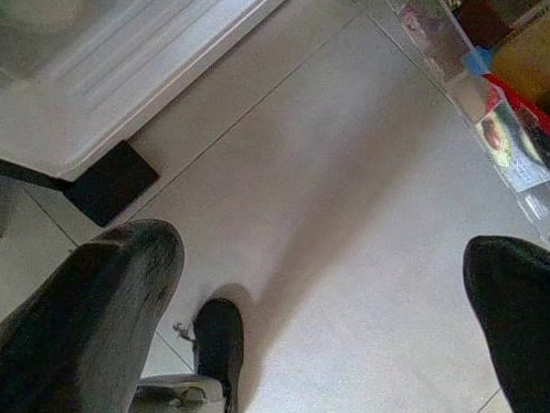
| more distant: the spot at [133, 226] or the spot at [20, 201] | the spot at [20, 201] |
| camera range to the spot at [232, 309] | 25.0 in |
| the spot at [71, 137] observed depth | 22.5 in |
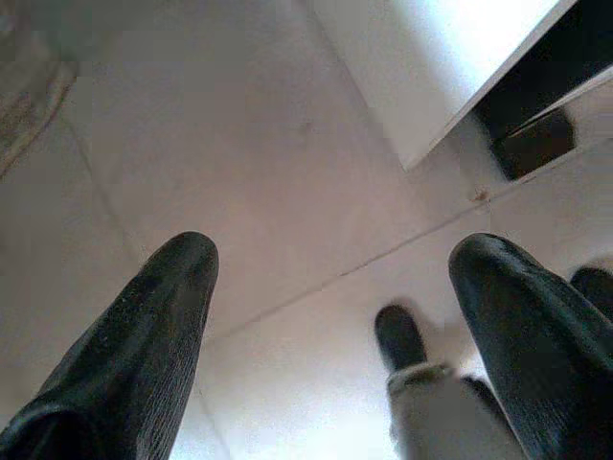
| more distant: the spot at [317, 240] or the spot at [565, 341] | the spot at [317, 240] |
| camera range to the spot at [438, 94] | 14.7 in |
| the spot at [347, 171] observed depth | 24.9 in |
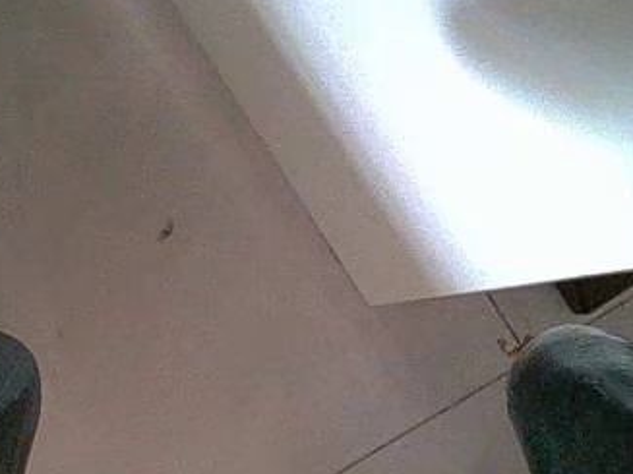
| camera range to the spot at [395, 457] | 24.8 in |
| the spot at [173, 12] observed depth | 26.4 in |
